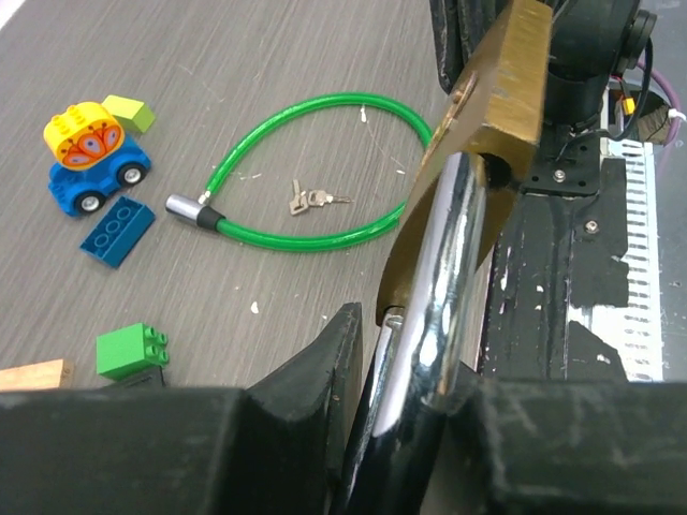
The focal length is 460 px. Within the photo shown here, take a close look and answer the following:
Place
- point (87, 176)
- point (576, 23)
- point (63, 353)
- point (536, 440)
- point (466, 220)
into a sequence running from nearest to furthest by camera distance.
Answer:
point (536, 440) → point (466, 220) → point (576, 23) → point (63, 353) → point (87, 176)

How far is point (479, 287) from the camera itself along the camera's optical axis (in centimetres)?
37.4

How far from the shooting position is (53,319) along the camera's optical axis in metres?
0.439

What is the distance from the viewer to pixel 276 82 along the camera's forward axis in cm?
53.3

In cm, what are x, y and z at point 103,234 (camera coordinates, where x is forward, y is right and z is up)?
(44.5, -21.9, 2.1)

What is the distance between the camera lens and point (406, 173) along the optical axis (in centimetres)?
44.0

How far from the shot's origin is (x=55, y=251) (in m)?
0.476

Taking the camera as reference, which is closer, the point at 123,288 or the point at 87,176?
the point at 123,288

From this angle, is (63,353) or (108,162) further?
(108,162)

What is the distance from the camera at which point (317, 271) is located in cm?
40.9

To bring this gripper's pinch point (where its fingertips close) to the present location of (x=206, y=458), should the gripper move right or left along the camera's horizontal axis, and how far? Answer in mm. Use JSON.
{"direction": "left", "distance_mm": 20}

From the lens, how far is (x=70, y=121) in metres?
0.445

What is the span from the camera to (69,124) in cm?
44.3

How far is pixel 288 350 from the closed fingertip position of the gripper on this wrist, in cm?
24.5

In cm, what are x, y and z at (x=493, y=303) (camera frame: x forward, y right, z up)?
(36.4, 12.1, -3.7)

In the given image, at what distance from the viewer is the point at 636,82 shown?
434 millimetres

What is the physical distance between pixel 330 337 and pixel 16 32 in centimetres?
78.4

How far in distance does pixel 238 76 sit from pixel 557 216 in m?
0.387

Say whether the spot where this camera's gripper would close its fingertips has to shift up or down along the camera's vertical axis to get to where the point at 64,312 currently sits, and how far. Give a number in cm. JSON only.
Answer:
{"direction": "down", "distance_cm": 3.1}

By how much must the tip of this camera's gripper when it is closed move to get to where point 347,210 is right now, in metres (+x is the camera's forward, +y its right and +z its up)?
(0.284, -0.006, 0.062)

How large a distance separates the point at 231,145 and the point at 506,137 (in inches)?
18.41

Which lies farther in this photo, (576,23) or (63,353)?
(63,353)

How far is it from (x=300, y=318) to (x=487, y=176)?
33.5cm

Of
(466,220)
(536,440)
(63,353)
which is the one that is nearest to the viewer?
(536,440)

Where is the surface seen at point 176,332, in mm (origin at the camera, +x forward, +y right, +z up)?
(409, -141, -64)

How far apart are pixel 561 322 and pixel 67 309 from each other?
42.9cm

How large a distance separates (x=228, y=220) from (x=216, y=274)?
0.051 m
